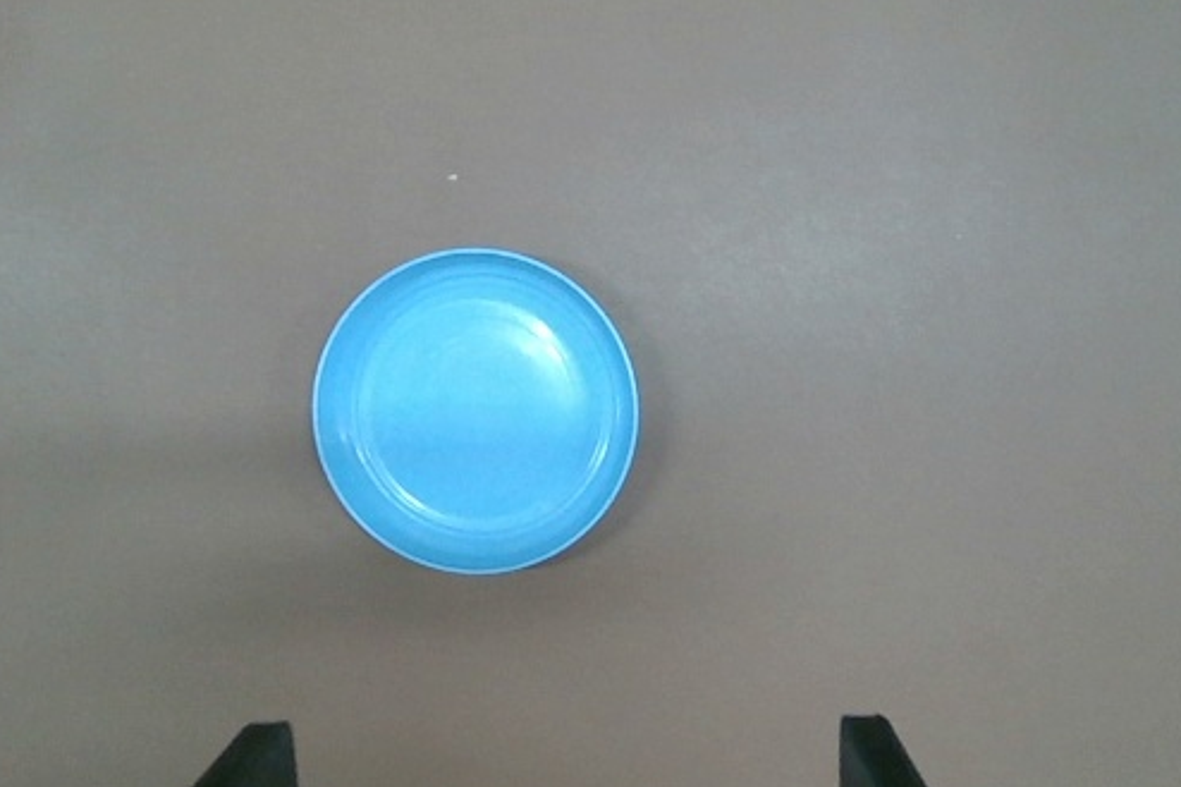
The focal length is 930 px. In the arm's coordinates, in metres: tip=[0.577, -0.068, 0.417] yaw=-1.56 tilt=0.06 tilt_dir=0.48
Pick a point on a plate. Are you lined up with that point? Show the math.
Plate: at (476, 400)
Spot straight below the gripper: (624, 458)
Error right in the image ≈ -0.091 m
Error up in the image ≈ 0.035 m
Image right, in the arm's axes = (cos(yaw), sin(yaw)) = (cos(-1.56), sin(-1.56)) = (0.011, -1.000)
Image up, in the arm's axes = (-sin(yaw), cos(yaw)) = (1.000, 0.011)
Move = error right * image right + error up * image up = -0.091 * (0.011, -1.000) + 0.035 * (1.000, 0.011) = (0.034, 0.091) m
New position = tip + move = (0.577, -0.068) + (0.034, 0.091) = (0.611, 0.023) m
Length of the move = sqrt(0.034^2 + 0.091^2) = 0.097 m
Lined up (within 0.02 m)? 0.097 >= 0.02, so no
